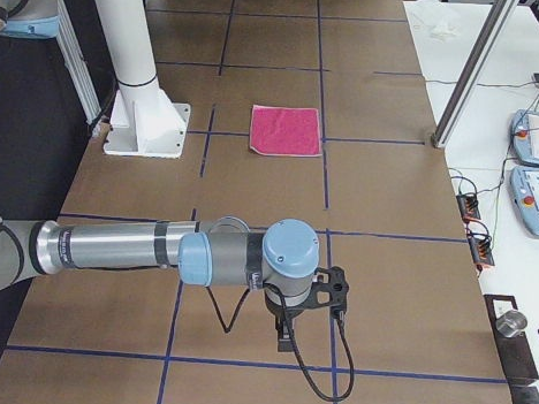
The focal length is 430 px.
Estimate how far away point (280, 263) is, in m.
0.554
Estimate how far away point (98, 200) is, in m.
1.301
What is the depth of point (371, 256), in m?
1.190
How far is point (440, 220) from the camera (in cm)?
126.0
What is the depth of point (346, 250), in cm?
120.1
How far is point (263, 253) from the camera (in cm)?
57.3
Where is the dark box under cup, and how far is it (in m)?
(518, 360), 1.055 m
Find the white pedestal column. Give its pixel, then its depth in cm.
(143, 121), 136.2 cm
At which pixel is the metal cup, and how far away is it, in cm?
(513, 324), 108.0 cm
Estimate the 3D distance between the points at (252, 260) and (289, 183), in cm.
80.7
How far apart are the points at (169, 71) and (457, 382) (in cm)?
145.5
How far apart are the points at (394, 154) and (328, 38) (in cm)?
72.9
